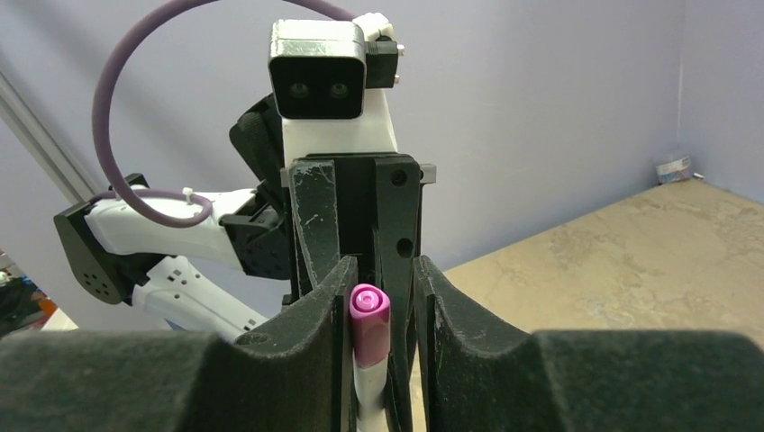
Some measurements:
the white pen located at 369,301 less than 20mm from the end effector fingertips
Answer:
no
